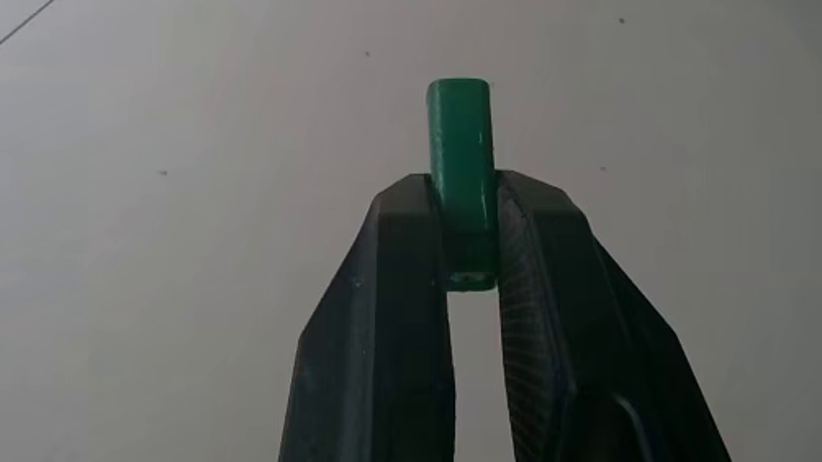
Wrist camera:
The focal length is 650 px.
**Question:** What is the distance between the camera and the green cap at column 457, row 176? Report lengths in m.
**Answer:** 0.097

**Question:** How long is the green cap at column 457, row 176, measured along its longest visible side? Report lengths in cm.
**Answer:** 3.3

